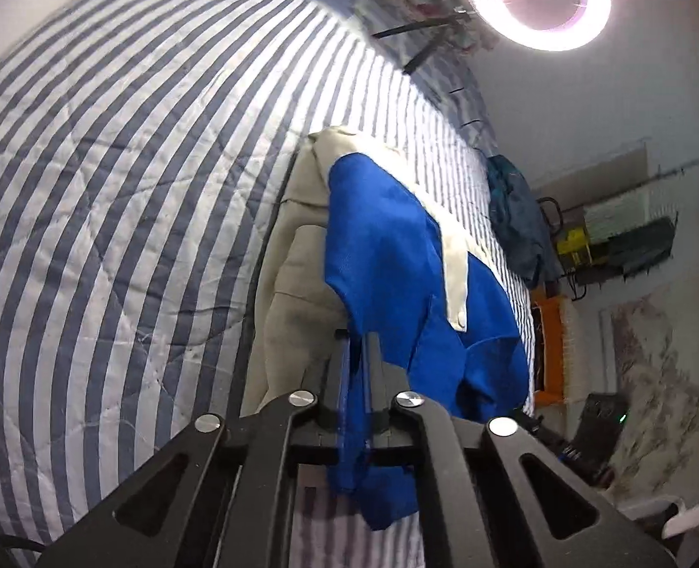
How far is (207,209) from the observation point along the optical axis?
0.167 meters

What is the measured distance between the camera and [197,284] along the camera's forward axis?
0.156 metres

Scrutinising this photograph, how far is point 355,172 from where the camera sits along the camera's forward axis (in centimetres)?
16.4

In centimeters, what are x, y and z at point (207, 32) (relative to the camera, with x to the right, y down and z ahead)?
(-13.0, -22.1, 17.7)

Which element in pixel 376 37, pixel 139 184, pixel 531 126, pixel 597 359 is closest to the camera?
pixel 139 184

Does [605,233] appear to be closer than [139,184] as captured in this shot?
No

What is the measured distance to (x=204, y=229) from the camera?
16.4 centimetres

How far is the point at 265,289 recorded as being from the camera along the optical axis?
175 mm

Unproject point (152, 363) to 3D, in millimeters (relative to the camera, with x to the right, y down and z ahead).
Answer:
(-102, 43, 130)

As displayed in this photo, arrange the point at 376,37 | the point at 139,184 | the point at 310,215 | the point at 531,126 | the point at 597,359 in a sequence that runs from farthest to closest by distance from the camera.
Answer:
the point at 597,359
the point at 531,126
the point at 376,37
the point at 310,215
the point at 139,184

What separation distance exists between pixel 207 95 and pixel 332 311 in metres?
0.183

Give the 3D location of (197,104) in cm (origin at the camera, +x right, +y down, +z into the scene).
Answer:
(-11.0, -12.6, 16.8)

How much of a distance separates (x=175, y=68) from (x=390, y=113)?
0.920 ft

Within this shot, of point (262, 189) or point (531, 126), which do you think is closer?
point (262, 189)

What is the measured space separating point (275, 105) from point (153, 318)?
19.3 centimetres

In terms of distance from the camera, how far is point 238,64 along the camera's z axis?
0.649 feet

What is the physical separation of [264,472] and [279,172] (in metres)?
0.203

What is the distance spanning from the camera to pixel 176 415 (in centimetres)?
13.2

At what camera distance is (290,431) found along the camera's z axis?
0.067 meters

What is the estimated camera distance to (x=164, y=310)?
0.140 metres

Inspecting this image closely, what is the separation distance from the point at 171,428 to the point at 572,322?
215.0 centimetres
